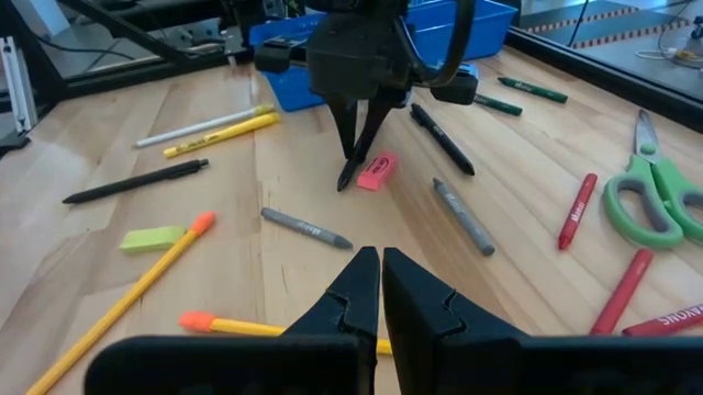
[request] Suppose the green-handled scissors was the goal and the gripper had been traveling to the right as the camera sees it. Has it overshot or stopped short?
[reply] Stopped short
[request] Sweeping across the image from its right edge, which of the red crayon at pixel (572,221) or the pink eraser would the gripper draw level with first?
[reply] The red crayon
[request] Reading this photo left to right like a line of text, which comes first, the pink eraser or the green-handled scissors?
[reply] The pink eraser
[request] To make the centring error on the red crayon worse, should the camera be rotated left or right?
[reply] Left
